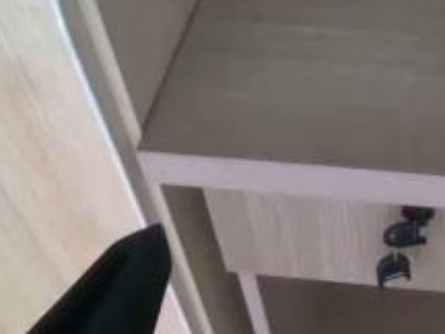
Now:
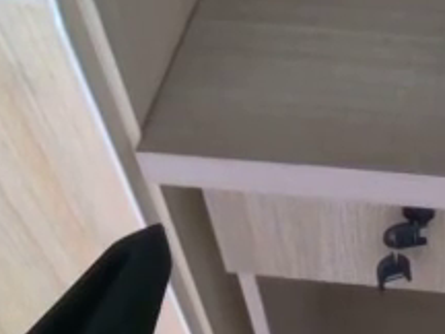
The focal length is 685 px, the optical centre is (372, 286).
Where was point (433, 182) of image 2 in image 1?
[433, 181]
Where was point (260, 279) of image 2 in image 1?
[260, 279]
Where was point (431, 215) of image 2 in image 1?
[430, 214]
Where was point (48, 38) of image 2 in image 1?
[49, 37]
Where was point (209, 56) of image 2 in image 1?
[209, 56]
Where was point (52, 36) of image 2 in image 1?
[54, 35]
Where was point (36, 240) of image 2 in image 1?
[37, 239]
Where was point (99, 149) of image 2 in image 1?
[100, 148]
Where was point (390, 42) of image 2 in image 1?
[390, 42]
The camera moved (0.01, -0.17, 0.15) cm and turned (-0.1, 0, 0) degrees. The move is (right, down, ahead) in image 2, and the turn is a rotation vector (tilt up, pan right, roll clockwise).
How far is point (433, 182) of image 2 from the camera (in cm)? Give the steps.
Match in image 1: (433, 181)
Lens distortion: small
Without the rotation = (433, 181) rotated by (0.1, 0, 0) degrees = (433, 180)
Shift in y = 180 - 182 = -2 px, too small to triangulate
Depth: about 40.8 cm
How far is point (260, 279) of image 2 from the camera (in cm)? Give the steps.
Match in image 1: (260, 279)
Lens distortion: small
Without the rotation = (260, 279) rotated by (0.1, 0, 0) degrees = (260, 278)
Shift in y = 278 - 279 = -1 px, too small to triangulate
Depth: about 59.0 cm
